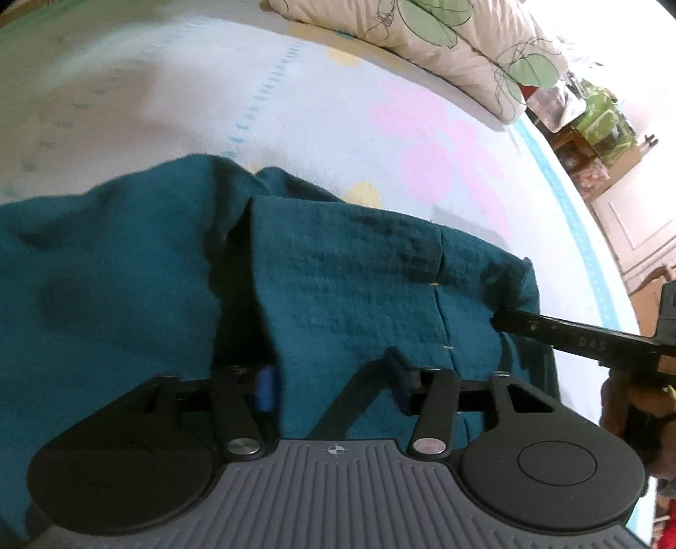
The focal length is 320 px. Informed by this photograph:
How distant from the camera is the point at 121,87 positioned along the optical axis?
0.613ft

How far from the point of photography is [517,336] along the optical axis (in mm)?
200

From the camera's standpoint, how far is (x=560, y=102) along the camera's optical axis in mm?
989

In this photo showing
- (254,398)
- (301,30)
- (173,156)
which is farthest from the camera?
(301,30)

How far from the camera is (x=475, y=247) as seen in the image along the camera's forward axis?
18.6 cm

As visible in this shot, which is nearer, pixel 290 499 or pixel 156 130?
pixel 290 499

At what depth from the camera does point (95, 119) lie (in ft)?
0.536

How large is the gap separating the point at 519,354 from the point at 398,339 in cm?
10.8

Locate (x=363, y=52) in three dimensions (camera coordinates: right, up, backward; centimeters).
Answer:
(4.4, 39.0, -41.3)

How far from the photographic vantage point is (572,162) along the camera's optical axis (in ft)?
4.254

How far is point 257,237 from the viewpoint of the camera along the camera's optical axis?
0.464 feet

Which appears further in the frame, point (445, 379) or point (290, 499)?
point (445, 379)

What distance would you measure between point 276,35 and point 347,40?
14.9cm

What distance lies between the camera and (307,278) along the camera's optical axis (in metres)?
0.150

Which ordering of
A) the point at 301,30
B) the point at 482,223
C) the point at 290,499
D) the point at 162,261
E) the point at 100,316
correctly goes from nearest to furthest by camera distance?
the point at 290,499
the point at 100,316
the point at 162,261
the point at 482,223
the point at 301,30

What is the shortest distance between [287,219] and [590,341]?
0.193m

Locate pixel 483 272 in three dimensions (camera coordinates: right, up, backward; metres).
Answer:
(0.096, 0.011, -0.190)

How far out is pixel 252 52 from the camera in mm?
287

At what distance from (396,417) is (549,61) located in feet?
2.156

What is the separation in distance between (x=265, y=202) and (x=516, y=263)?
170mm

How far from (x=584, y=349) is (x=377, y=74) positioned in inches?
16.95

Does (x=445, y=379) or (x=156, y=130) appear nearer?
(x=445, y=379)

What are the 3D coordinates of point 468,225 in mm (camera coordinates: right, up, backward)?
(122, 58, -270)
